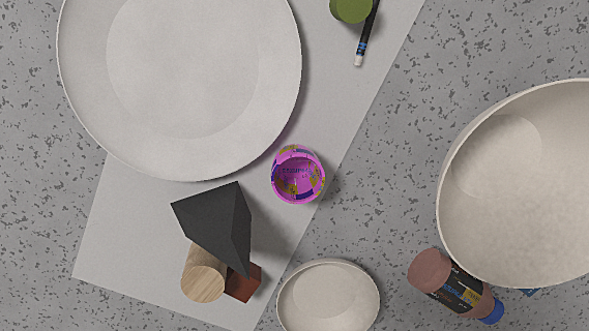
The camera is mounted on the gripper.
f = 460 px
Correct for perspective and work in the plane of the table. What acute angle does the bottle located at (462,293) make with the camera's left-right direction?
around 36 degrees
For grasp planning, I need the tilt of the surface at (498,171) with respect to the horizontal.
around 0 degrees
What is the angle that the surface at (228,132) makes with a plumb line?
around 72 degrees
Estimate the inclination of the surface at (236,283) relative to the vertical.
around 90 degrees
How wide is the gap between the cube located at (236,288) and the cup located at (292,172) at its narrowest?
around 9.6 centimeters
